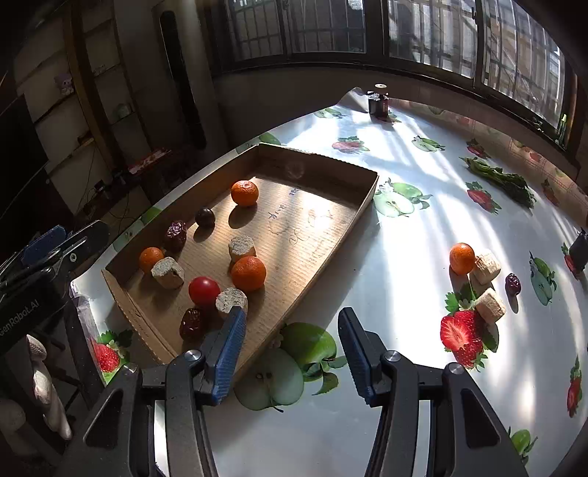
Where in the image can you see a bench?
(404, 235)

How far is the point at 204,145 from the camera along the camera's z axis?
1.649 metres

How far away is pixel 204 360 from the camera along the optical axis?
0.076 metres

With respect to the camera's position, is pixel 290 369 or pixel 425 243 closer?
pixel 290 369

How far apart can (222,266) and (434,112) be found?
2.211ft

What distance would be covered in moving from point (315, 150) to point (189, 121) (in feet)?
5.450

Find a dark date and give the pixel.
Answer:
(512, 284)

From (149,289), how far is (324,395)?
213 millimetres

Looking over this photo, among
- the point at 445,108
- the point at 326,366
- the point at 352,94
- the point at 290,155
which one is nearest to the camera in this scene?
the point at 326,366

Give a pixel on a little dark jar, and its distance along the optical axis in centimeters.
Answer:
[378, 102], 47.8 centimeters

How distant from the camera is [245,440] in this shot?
0.127m

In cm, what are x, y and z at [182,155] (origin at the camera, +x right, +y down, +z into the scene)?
(-70.7, -64.9, 126.1)

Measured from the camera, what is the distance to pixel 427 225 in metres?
0.244

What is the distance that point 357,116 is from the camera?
51.4 centimetres

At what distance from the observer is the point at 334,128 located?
457 millimetres

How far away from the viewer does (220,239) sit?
0.255 metres

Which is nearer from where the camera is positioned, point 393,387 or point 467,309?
point 393,387

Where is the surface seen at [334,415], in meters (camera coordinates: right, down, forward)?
(0.033, 0.122, 0.136)

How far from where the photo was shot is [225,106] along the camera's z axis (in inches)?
65.87

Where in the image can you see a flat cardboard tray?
(367, 194)

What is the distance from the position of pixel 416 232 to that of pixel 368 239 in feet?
0.212
